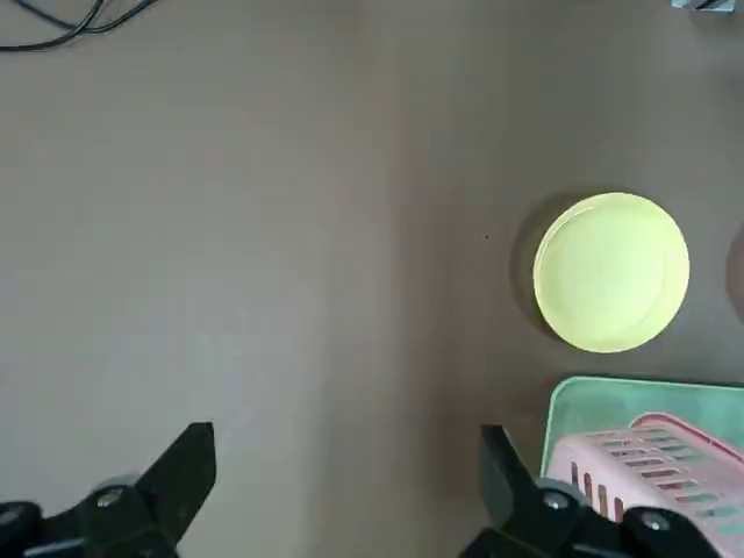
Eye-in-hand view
How wide is the yellow plate at column 610, row 273 from the gripper's point of view (centimetres)? Just the number.
18.5
What's the camera depth reading for the green tray at column 587, row 403 (centimetres)? Just the number.
54.8
